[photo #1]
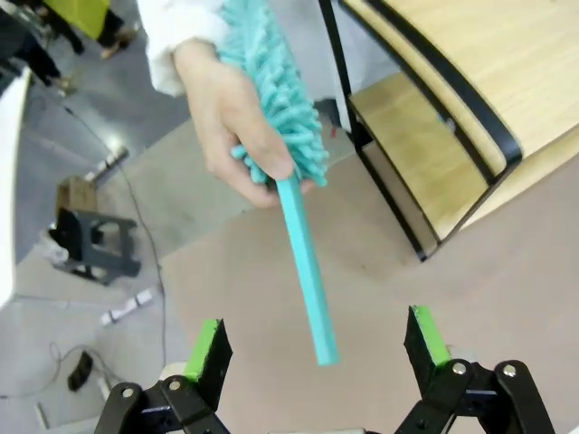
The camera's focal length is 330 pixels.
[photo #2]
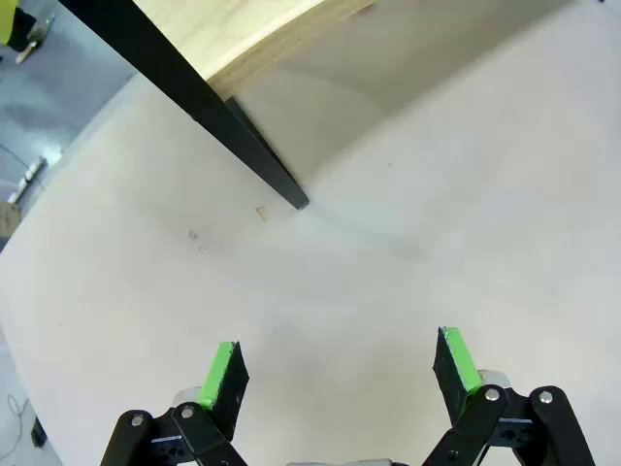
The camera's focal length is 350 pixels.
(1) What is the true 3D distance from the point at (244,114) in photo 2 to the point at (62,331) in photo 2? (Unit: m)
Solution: 0.282 m
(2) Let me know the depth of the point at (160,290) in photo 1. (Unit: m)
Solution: 1.559 m
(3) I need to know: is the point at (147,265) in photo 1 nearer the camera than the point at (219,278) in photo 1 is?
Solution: no
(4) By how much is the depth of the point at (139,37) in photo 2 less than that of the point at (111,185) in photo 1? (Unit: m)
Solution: 1.856 m
